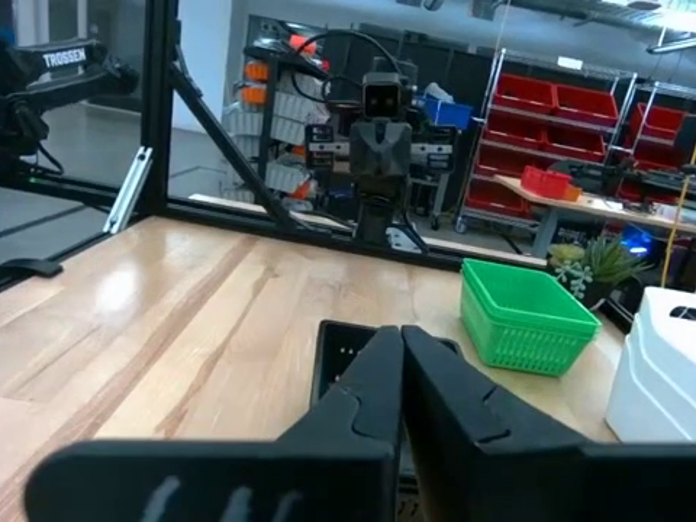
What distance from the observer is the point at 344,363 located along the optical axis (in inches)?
14.64

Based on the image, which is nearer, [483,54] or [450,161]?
[450,161]

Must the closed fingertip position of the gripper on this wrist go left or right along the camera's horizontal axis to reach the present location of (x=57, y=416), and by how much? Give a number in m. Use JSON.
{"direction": "left", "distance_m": 0.204}

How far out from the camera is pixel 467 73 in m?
3.848

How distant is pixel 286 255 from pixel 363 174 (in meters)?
0.191

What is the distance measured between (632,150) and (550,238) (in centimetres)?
196.4

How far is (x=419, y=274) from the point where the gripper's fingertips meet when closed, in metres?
0.605

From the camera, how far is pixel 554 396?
1.458 ft

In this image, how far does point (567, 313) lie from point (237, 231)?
49.0cm

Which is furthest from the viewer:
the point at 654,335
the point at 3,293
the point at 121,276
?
the point at 121,276

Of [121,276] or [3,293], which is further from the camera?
[121,276]

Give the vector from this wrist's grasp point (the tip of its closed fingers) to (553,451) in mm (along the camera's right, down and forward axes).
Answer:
(6, -2, -68)

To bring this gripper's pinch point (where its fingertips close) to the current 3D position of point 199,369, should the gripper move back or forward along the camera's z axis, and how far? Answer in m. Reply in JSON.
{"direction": "forward", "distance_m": 0.277}

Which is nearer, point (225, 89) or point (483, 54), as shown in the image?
point (483, 54)

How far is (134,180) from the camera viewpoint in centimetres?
68.0

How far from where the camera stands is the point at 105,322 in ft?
1.403

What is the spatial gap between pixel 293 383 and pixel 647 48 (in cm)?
501.6

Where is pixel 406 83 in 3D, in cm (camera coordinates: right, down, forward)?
(7.0, -21.1, 55.6)

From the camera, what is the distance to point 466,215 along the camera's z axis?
419.3 centimetres

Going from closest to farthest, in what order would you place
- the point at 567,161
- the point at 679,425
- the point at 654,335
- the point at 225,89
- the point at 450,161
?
the point at 679,425 → the point at 654,335 → the point at 450,161 → the point at 567,161 → the point at 225,89

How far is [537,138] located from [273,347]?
4010 millimetres

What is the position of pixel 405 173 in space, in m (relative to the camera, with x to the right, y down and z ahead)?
(0.067, -0.103, 0.550)

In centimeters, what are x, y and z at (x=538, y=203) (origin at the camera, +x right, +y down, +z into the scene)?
(99.3, -29.8, 243.1)

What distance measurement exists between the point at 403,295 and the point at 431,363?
1.772ft

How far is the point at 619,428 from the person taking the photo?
0.397 metres

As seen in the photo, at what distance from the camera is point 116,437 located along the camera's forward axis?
0.303 metres

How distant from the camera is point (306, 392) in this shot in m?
0.384
